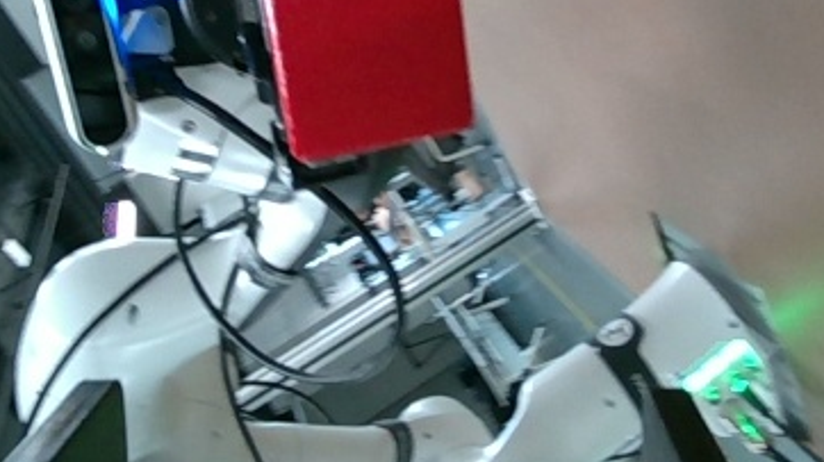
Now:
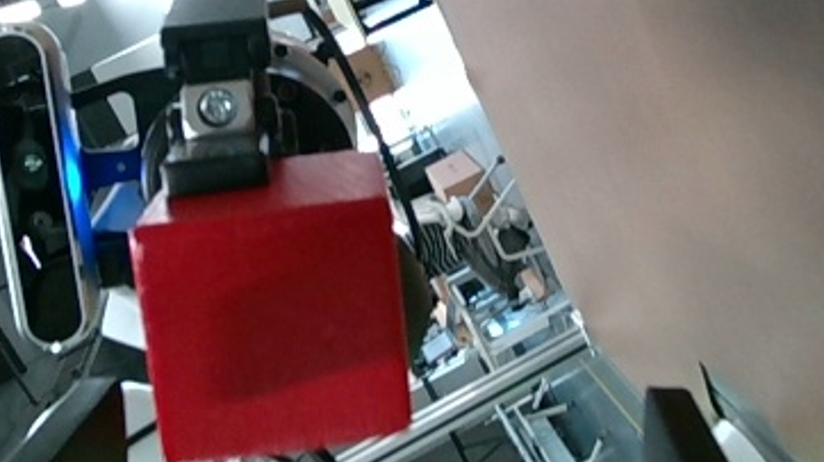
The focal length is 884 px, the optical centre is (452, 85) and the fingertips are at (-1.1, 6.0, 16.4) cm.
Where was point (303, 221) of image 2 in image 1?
out of view
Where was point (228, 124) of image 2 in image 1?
out of view
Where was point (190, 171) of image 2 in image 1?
out of view
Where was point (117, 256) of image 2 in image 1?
[148, 71]
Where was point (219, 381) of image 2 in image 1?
[337, 91]
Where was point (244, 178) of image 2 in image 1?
out of view
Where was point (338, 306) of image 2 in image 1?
[422, 31]
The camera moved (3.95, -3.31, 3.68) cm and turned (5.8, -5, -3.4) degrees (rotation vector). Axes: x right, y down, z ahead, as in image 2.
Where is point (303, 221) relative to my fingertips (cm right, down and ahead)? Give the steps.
In image 1: out of view, so can't triangulate
Depth ~ 19.8 cm
Right of the camera = (x - centre x) * depth / focal length = (303 - 452) * 19.8 / 884 = -3.3 cm
Down from the camera = (y - centre y) * depth / focal length = (221 - 85) * 19.8 / 884 = 3.0 cm
Offset = (right, down, depth) - fingertips = (-3.3, 3.0, 19.8) - (-1.1, 6.0, 16.4) = (-2.2, -3.0, 3.4) cm
Between the fingers? no
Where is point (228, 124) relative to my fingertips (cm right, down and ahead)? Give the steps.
In image 1: out of view, so can't triangulate
Depth ~ 22.7 cm
Right of the camera = (x - centre x) * depth / focal length = (228 - 452) * 22.7 / 884 = -5.8 cm
Down from the camera = (y - centre y) * depth / focal length = (124 - 85) * 22.7 / 884 = 1.0 cm
Offset = (right, down, depth) - fingertips = (-5.8, 1.0, 22.7) - (-1.1, 6.0, 16.4) = (-4.7, -5.0, 6.3) cm
Between the fingers? no
